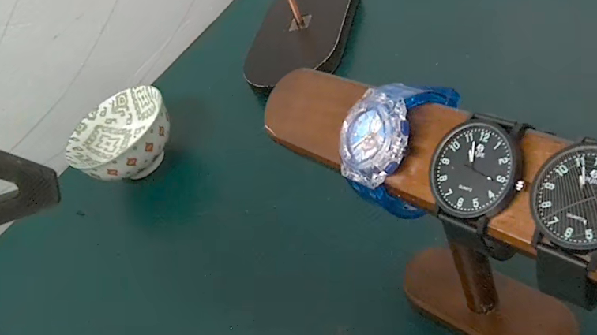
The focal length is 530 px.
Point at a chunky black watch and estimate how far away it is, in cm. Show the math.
Pixel: (474, 164)
Opposite edges: (429, 177), (517, 191)
Size in pixels = sqrt((517 - 429)**2 + (191 - 177)**2) = 89 px
Actual size ~ 3.9 cm
Distance = focal length * actual size / size in pixels = 530 * 3.9 / 89 = 23.2 cm
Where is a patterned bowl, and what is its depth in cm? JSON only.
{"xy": [133, 151], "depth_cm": 54.3}
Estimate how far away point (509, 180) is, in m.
0.215
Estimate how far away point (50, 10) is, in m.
0.645
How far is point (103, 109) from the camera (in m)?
0.615
